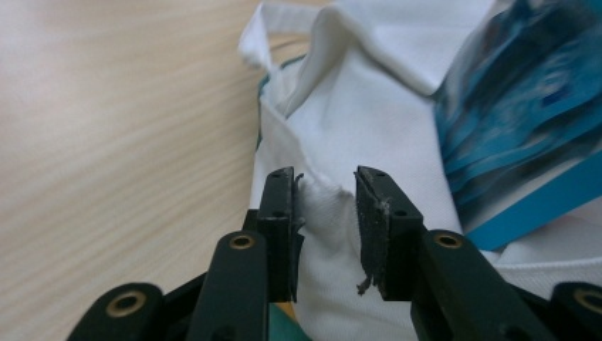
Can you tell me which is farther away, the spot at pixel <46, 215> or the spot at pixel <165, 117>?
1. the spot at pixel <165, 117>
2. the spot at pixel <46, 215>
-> 1.
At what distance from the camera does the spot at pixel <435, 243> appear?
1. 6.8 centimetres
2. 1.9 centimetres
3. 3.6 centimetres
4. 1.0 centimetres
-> 1.
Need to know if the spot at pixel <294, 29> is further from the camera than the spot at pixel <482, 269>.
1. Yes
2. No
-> 1.
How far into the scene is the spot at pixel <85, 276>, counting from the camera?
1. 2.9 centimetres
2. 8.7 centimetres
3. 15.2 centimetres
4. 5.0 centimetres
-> 3.
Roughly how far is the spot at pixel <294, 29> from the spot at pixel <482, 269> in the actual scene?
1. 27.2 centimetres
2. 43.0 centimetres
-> 1.
